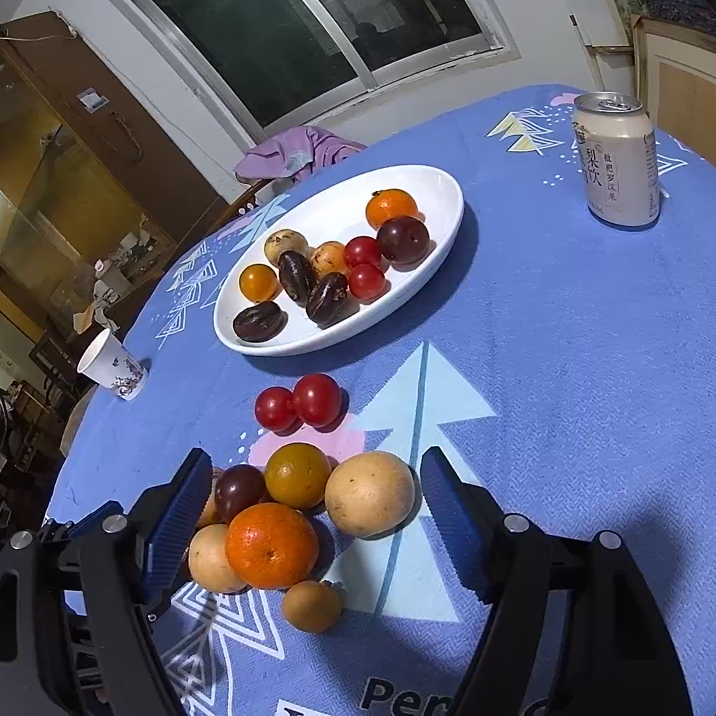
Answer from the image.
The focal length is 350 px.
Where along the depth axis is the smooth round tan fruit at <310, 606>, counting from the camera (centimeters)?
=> 13.4 centimeters
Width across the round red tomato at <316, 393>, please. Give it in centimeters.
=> 3.0 centimeters
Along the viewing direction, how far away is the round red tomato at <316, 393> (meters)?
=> 0.212 meters
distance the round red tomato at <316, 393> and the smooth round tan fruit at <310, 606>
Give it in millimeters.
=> 121 millimeters
